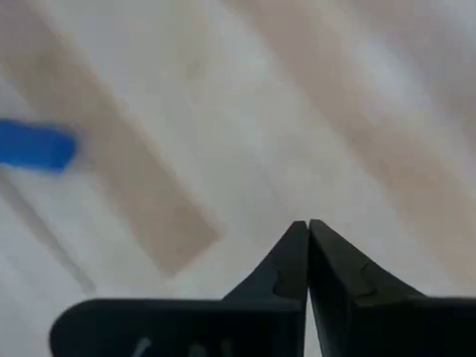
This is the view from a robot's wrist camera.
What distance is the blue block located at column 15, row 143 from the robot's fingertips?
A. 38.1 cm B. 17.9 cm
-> B.
